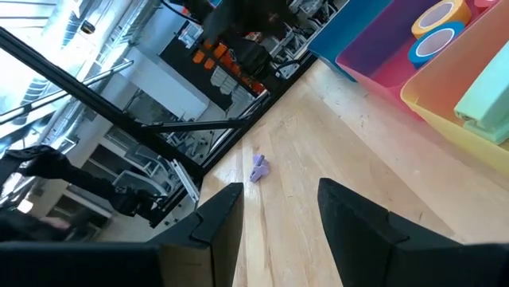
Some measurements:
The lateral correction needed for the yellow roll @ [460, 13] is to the right.
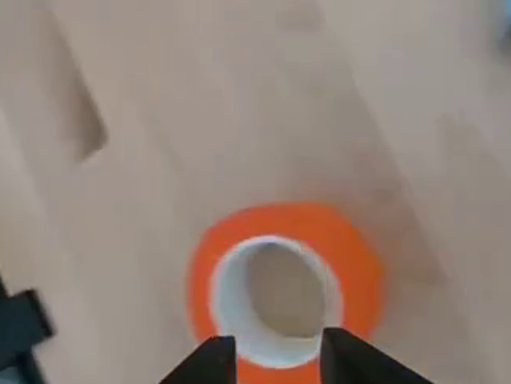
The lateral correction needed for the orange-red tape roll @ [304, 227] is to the right.
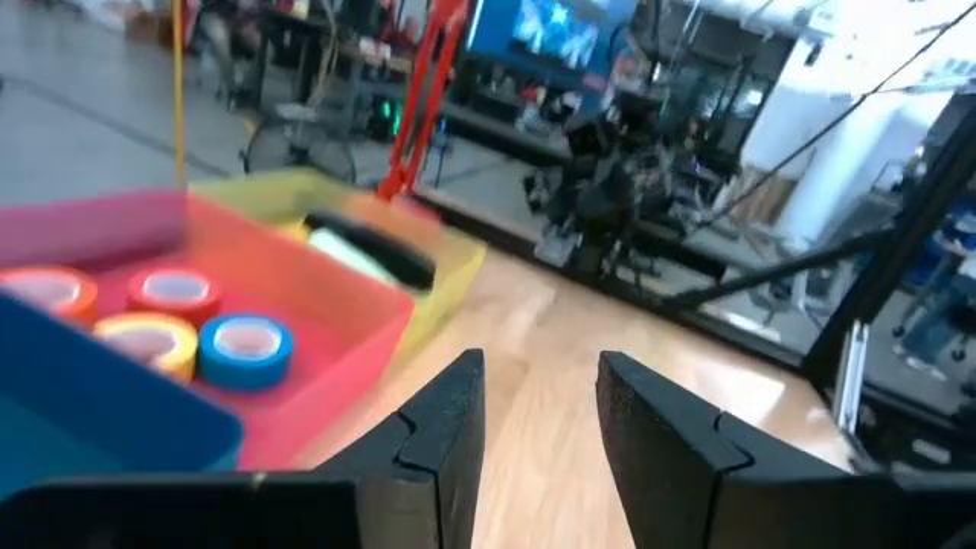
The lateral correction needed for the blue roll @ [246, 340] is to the left.
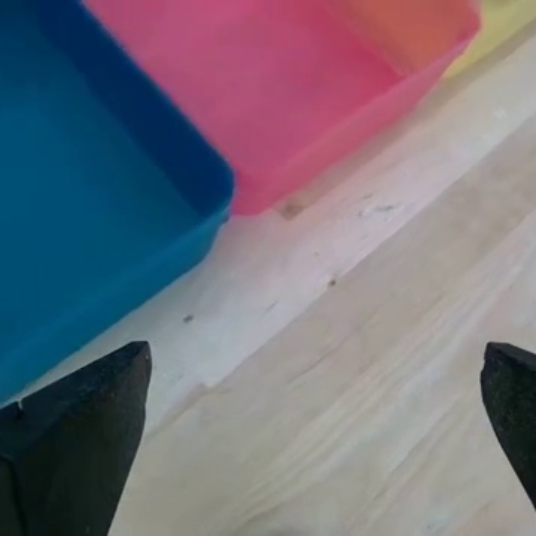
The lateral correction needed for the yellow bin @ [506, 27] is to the right.
